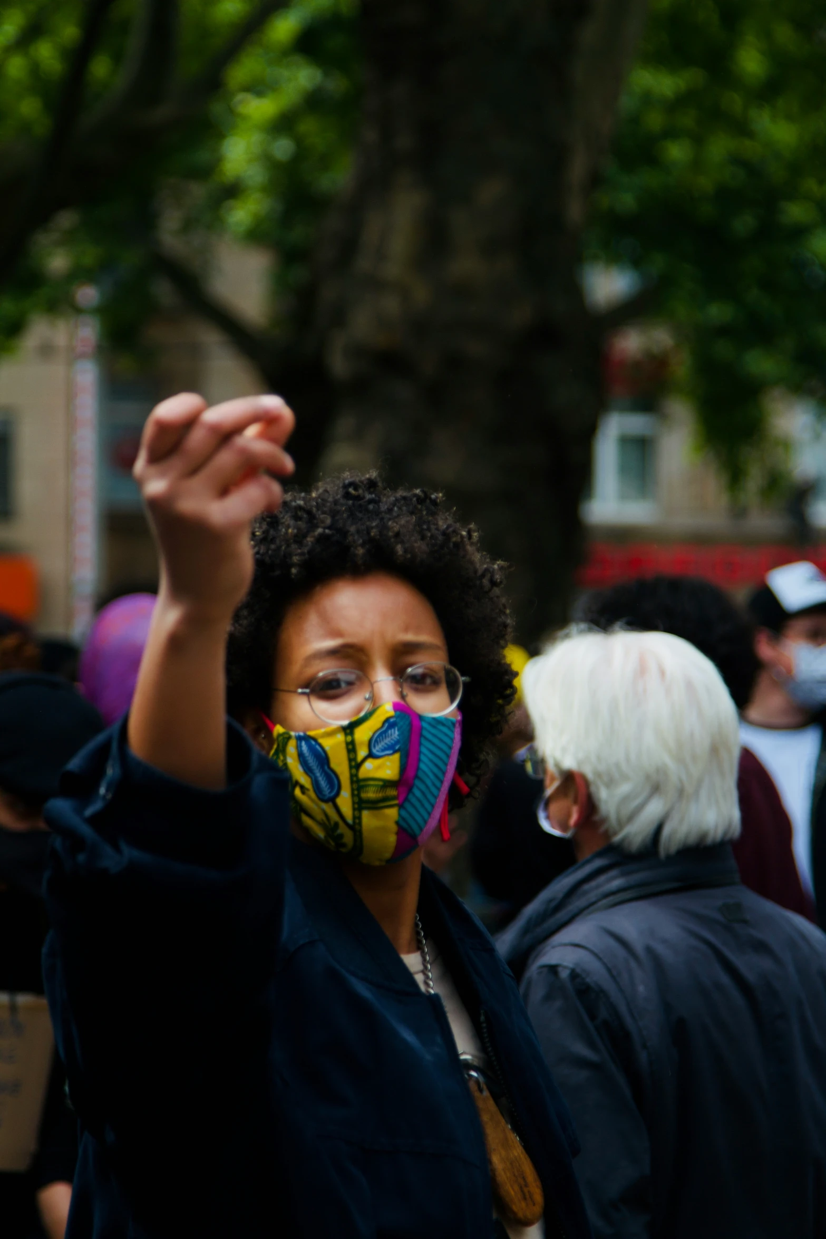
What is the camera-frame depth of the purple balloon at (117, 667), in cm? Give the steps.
Edge pixels: (141, 592), (107, 725)
Real size across the line of sight ≈ 35.5 cm
Size in pixels = √((141 − 107)² + (725 − 592)²) = 137 px
Focal length ≈ 1460 px
Distance = focal length × real size ÷ size in pixels = 1460 × 35.5 ÷ 137 = 378.3 cm
